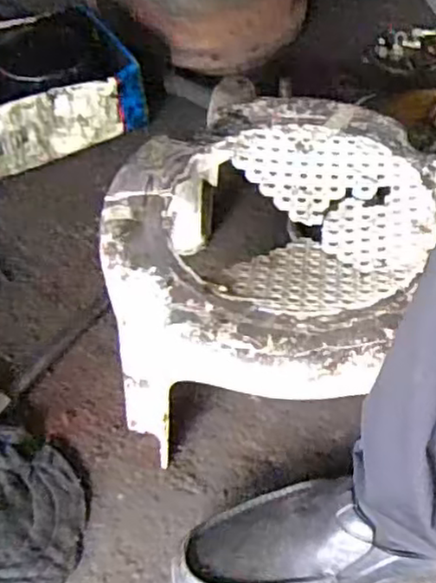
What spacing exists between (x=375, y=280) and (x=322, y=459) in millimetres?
201

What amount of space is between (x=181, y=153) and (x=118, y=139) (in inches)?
12.88

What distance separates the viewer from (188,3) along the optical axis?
1.026 meters

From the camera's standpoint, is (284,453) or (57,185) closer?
(284,453)

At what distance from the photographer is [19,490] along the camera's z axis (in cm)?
62.7

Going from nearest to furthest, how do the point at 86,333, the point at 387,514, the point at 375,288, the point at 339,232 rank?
1. the point at 387,514
2. the point at 375,288
3. the point at 339,232
4. the point at 86,333

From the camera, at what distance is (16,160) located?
90.3cm

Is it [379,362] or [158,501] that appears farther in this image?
[158,501]

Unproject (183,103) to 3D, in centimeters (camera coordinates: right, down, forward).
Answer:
(-4.3, -26.4, 101.3)

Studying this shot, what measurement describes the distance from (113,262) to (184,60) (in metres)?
0.561

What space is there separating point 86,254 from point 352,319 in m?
0.430

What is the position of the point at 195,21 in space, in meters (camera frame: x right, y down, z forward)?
(-0.027, -0.384, 1.030)

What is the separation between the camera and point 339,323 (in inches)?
19.69

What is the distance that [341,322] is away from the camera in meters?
0.500

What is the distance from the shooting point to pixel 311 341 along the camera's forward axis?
490 millimetres

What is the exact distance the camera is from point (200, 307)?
51.8 centimetres

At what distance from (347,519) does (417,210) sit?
26.8 cm

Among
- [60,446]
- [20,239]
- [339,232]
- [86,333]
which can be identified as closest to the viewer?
[339,232]

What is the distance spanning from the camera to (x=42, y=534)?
60.3 centimetres

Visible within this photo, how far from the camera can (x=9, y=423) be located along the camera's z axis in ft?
2.200

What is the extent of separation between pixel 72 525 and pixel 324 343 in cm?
29.6

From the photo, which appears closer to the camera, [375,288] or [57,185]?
[375,288]

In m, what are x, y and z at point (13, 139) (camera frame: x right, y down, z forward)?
(-0.240, -0.178, 0.882)
